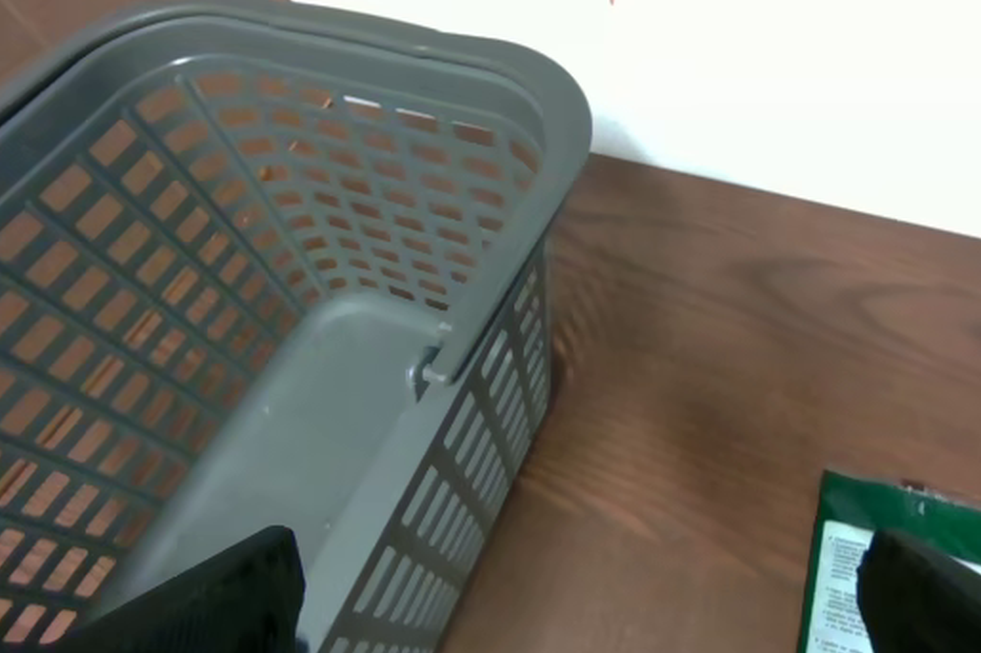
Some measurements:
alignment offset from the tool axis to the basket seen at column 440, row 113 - 3 inches to the left, then 1 inch up.
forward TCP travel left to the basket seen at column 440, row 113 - 11 inches.
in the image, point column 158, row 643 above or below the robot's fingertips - Below.
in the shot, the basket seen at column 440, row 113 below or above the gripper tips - Above.
